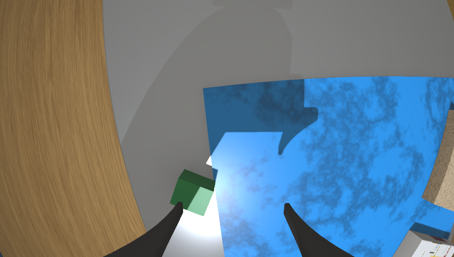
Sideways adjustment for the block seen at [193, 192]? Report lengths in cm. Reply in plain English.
The arm's lateral step to align the jaws with the block seen at [193, 192] is 3.3 centimeters left.
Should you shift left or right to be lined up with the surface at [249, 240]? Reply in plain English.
Measured against the claw, the surface at [249, 240] lies right.
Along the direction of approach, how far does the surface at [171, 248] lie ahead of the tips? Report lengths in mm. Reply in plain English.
Looking down the gripper's axis, the fingertips are behind the surface at [171, 248] by 61 millimeters.
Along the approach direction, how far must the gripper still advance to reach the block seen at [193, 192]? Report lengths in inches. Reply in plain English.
Counting only the direction the gripper points, the block seen at [193, 192] is ahead of the jaw tips by 1.4 inches.
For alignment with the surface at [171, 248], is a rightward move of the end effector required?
No
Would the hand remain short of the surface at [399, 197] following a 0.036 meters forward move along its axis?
Yes
